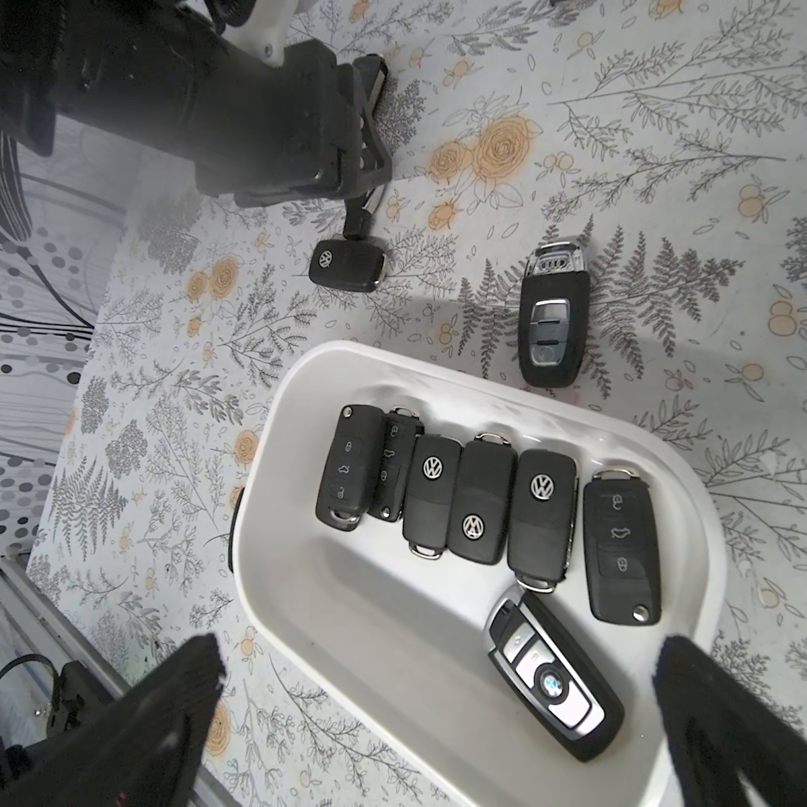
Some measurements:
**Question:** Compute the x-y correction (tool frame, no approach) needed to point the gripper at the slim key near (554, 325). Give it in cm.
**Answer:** 6.4 cm to the right and 1.1 cm up to line up with the slim key near (554, 325).

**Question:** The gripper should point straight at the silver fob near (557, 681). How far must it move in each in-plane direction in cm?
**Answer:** 5.8 cm to the right and 12.5 cm down, roughly.

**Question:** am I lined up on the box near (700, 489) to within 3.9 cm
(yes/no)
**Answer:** no

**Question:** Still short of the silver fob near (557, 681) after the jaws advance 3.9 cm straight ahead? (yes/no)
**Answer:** yes

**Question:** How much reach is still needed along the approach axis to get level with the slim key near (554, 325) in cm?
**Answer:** 18.4 cm more.

